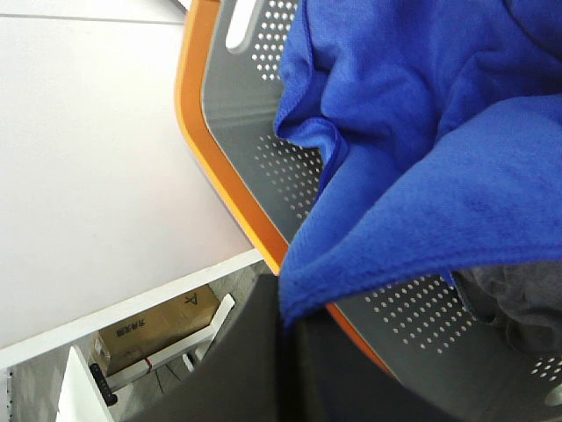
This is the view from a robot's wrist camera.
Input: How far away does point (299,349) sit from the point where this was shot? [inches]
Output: 3.2 inches.
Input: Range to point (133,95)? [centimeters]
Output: 48.1 centimeters.
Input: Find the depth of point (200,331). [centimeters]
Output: 239.6 centimeters.
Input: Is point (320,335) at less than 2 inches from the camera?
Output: No.
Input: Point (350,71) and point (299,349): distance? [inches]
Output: 11.7 inches.
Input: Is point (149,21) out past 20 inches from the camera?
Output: Yes.
